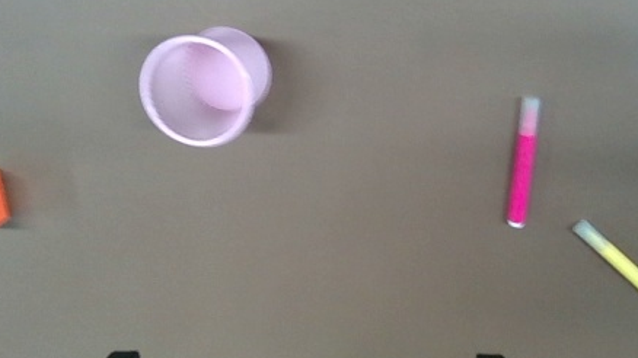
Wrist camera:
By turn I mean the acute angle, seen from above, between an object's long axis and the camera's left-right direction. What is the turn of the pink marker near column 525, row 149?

90 degrees

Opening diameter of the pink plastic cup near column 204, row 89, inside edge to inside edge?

83 mm

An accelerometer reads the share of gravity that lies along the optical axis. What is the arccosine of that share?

22 degrees

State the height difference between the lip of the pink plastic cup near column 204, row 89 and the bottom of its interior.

94 mm

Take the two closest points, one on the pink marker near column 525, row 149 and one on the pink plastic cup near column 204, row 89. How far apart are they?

234 mm

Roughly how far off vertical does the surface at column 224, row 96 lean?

87 degrees

